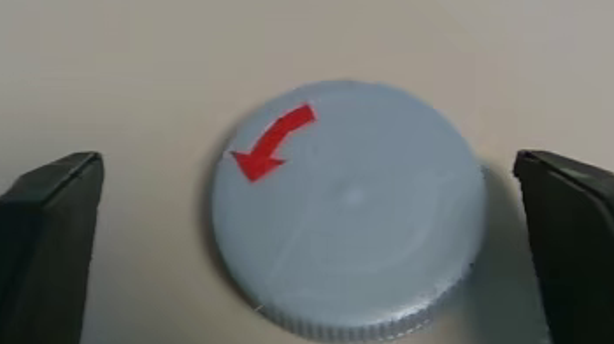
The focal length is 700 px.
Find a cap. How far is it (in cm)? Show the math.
Pixel: (348, 199)
Opposite edges: (213, 212), (485, 212)
Span in pixels = 485 − 213 = 272 px
Actual span ≈ 5.0 cm
Depth = focal length × actual span / span in pixels = 700 × 5.0 / 272 = 12.9 cm
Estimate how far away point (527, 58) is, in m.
0.152
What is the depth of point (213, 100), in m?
0.154
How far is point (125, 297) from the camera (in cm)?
13.5
